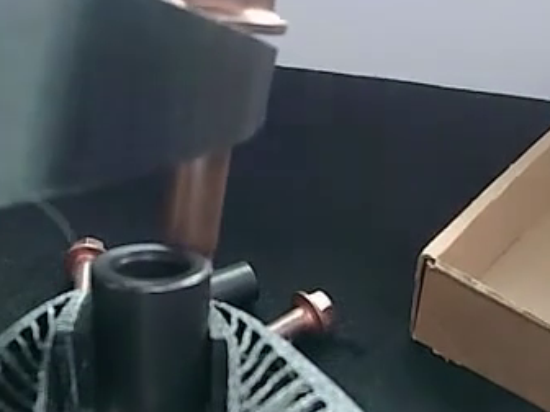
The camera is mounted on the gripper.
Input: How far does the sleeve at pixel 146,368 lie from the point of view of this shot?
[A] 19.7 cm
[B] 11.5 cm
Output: B
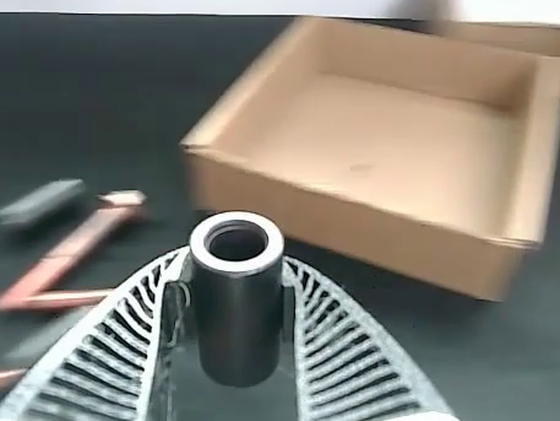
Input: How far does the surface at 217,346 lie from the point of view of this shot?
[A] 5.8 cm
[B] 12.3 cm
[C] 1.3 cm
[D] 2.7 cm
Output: B
